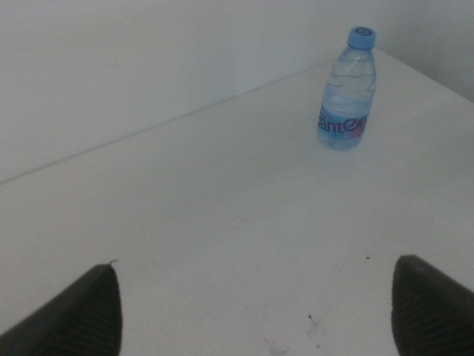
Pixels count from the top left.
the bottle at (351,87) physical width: 0.060 metres
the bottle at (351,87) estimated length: 0.164 metres
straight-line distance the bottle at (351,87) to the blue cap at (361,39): 0.061 metres
